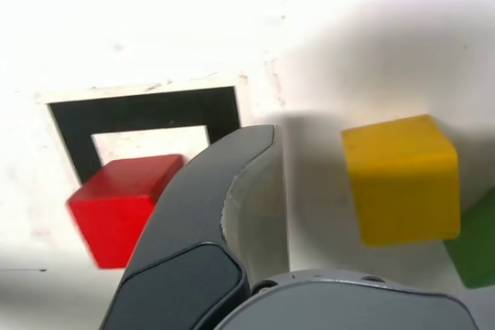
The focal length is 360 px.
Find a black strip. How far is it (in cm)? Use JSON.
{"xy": [210, 107], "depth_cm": 17.3}
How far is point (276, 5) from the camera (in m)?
0.15
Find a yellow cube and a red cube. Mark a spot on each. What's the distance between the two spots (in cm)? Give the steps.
Yellow cube: pixel (402, 161), depth ≈ 13.3 cm
Red cube: pixel (111, 207), depth ≈ 15.6 cm
Gap across the image ≈ 12.1 cm
Depth gap = 15.6 - 13.3 = 2.3 cm
Total distance = √(gap across the image² + depth gap²) = √(12.1² + 2.3²) = 12.3 cm
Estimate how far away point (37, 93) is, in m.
0.18
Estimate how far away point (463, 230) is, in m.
0.18
